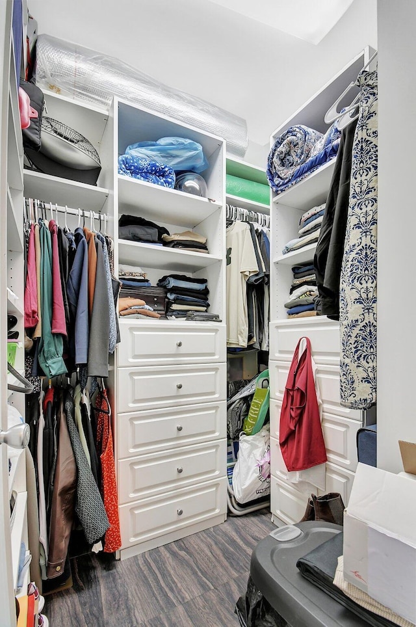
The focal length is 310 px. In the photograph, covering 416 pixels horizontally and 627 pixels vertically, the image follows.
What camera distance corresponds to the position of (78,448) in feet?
4.74

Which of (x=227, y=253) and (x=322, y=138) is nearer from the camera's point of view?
(x=322, y=138)

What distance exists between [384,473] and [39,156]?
1.88 metres

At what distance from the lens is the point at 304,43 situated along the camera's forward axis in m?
1.75

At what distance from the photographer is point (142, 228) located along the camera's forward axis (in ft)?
6.01

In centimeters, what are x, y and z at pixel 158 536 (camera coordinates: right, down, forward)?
(-26, 119, 165)

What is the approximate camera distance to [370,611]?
19.8 inches

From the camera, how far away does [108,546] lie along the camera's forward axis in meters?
1.47

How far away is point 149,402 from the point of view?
1654 millimetres

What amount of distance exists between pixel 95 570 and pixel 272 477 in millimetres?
1046

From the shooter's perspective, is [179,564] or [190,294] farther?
[190,294]

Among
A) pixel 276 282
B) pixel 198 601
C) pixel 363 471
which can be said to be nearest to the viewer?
pixel 363 471

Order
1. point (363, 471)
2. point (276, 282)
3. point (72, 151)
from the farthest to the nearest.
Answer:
point (276, 282), point (72, 151), point (363, 471)

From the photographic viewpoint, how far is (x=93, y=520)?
1.37m

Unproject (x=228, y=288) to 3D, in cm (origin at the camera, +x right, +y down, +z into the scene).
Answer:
(14, -18, 217)

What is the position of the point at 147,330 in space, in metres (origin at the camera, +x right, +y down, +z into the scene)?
(-0.33, 0.09, 1.67)

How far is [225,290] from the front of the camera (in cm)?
203

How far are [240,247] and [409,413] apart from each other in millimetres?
1690

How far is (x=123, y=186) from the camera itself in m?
1.72

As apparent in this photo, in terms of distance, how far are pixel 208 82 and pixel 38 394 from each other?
2.16 meters

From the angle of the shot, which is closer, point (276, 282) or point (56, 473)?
point (56, 473)

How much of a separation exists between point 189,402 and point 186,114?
1783 millimetres

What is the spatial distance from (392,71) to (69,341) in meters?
1.45
